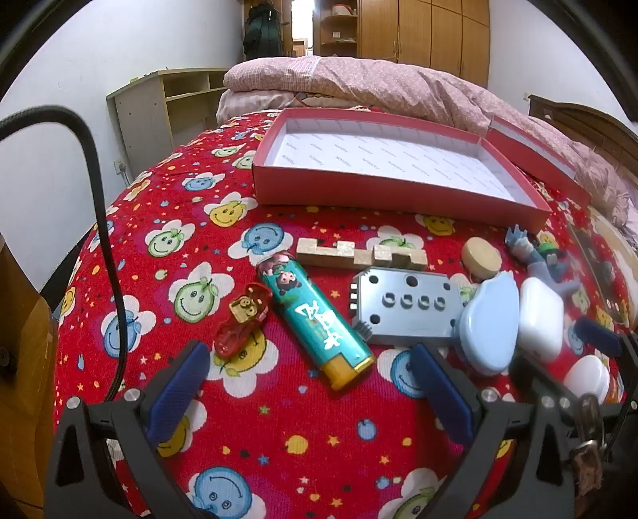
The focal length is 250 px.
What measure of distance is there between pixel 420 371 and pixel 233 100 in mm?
885

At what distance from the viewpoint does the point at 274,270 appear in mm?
129

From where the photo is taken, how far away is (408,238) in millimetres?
155

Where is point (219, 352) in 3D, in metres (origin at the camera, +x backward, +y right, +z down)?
(-0.106, -0.042, 0.038)

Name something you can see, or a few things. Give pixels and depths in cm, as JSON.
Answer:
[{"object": "teal lighter", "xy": [315, 319], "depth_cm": 11.0}, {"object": "notched wooden block", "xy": [359, 254], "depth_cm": 13.9}, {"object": "red smiley-print bedcover", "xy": [168, 200], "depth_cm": 18.6}, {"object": "small red toy car", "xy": [241, 319], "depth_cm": 10.7}, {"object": "flat grey plastic plate", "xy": [403, 310], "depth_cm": 11.6}, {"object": "red tray", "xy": [347, 188], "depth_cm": 15.6}]

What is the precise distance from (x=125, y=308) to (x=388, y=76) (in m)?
0.881

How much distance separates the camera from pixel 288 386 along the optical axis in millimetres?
100

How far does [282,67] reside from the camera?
22.35 inches

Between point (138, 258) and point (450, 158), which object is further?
point (450, 158)

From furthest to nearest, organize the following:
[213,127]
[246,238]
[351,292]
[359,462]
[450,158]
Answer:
[213,127] → [450,158] → [246,238] → [351,292] → [359,462]

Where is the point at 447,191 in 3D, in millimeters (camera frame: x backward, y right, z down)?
(-145, 97, -57)

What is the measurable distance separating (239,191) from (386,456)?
0.666 feet

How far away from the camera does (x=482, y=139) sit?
9.56 inches

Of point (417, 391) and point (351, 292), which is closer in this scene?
point (417, 391)

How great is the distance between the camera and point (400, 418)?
0.286 feet

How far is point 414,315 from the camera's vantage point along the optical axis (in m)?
0.113

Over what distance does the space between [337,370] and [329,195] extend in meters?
0.116

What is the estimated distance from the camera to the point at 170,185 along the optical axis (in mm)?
201
